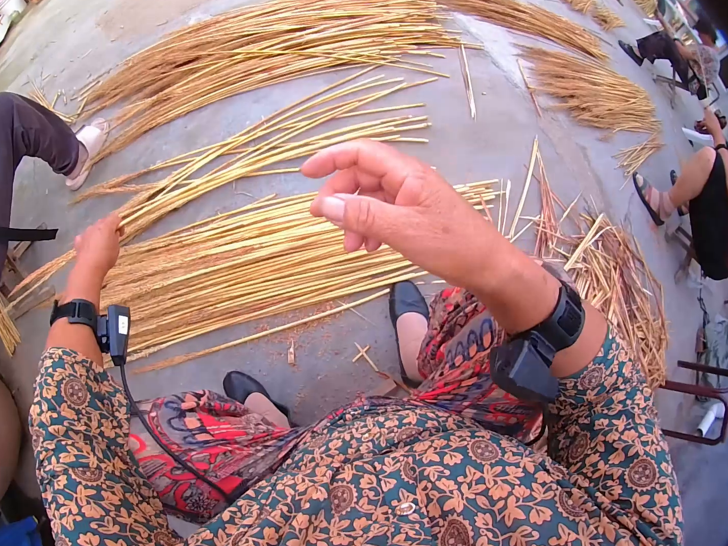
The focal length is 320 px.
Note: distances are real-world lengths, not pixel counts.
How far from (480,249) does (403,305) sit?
1.634ft

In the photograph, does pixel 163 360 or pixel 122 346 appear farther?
pixel 163 360

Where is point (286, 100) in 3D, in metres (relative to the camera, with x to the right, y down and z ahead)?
(-0.191, -0.467, 0.735)

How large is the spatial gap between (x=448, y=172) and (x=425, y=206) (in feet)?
2.091

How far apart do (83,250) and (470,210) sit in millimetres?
444

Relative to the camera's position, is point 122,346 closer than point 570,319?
No

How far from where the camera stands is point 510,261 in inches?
7.11

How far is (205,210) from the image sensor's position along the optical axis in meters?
0.673

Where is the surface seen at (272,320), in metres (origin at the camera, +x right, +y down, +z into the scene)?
(-0.199, 0.105, 0.663)

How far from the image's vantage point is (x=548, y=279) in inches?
7.74

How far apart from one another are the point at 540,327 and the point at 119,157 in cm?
99.5

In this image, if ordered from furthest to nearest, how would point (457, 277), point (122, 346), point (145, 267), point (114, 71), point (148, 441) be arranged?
point (114, 71) > point (145, 267) > point (122, 346) > point (148, 441) > point (457, 277)

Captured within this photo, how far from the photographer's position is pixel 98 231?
0.313 meters

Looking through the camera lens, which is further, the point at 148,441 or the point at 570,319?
the point at 148,441

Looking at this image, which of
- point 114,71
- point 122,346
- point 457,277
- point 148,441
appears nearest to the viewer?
point 457,277

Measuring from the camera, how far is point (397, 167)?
0.180 metres

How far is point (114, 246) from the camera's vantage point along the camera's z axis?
0.341m

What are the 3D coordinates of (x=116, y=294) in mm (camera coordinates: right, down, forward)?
(-564, 41, 556)

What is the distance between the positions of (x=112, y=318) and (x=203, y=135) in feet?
1.991

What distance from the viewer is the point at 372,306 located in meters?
0.693

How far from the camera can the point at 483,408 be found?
0.327 meters

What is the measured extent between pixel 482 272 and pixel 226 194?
0.656 m

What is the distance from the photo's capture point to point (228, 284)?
0.623m
